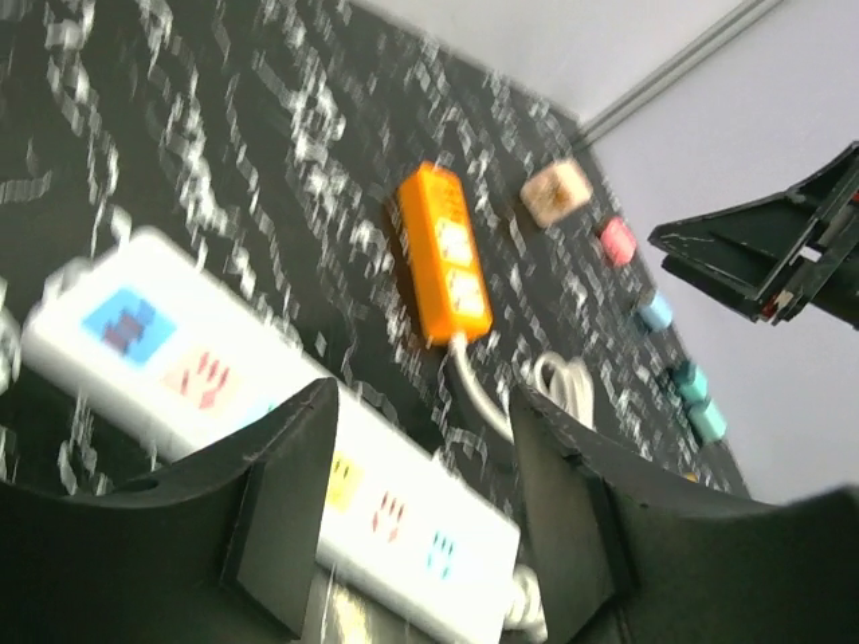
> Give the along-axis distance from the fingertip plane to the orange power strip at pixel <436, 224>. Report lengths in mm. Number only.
271
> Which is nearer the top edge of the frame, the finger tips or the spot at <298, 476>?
the finger tips
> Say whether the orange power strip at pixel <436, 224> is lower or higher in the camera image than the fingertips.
higher
